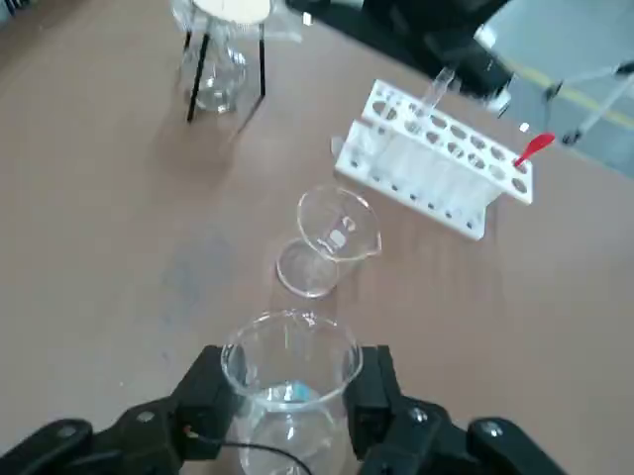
**Question:** Distance from point (13, 266) to point (69, 297) in mm? Number only.
**Answer:** 54

**Question:** Where along the depth axis is point (69, 297), counting from the camera in mm? Number only.
**Answer:** 326

**Question:** Say which is more distant from the camera: point (156, 285) or point (202, 97).
**Answer:** point (202, 97)

**Question:** Tell me the distance between point (156, 285) and point (202, 97). Answer in mm. Number only.
**Answer:** 240

**Question:** Depth order question: does point (487, 410) come after point (158, 54) going away from the camera? (Y/N)
**Answer:** N

